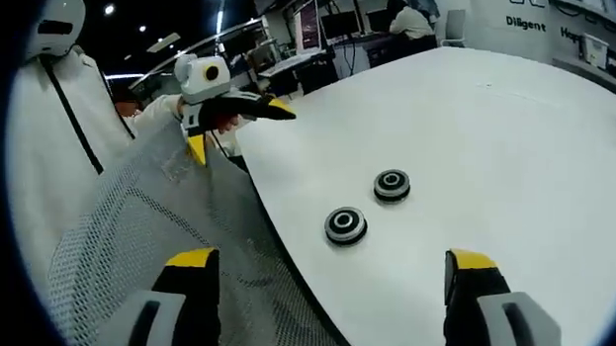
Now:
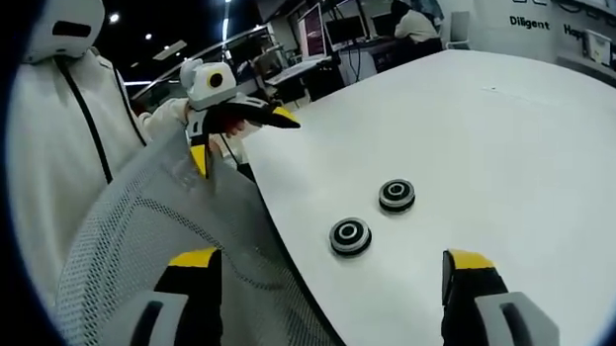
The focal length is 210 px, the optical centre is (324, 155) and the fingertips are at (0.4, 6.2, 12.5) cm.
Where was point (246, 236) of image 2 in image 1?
[239, 229]
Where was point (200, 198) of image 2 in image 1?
[192, 193]
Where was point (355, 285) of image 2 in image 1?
[351, 275]
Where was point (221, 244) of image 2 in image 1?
[216, 242]
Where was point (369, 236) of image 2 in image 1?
[364, 226]
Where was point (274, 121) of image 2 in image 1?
[269, 113]
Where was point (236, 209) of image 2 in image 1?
[230, 201]
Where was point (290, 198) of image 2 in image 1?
[283, 188]
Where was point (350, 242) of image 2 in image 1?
[345, 231]
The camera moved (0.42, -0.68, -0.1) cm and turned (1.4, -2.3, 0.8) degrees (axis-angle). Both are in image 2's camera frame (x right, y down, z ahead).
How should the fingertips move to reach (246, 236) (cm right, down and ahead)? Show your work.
In image 1: (239, 229)
Lens distortion: small
Without the rotation = (239, 229) rotated by (-1.4, 2.3, -0.8) degrees = (249, 235)
Parallax in x = 249 - 246 = 3 px, too small to triangulate
Estimated depth: about 24.5 cm
Right of the camera: about -10.1 cm
Down from the camera: about 10.5 cm
Offset = (right, down, depth) - fingertips = (-10.1, 10.5, 24.5) - (0.4, 6.2, 12.5) = (-10.5, 4.3, 12.0) cm
Would closing now pinch that exact spot? no
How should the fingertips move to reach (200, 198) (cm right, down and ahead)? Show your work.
In image 1: (192, 193)
Lens distortion: too large to triangulate
Estimated depth: about 23.0 cm
Right of the camera: about -15.8 cm
Down from the camera: about 5.4 cm
Offset = (right, down, depth) - fingertips = (-15.8, 5.4, 23.0) - (0.4, 6.2, 12.5) = (-16.2, -0.8, 10.5) cm
Would closing now pinch that exact spot? no
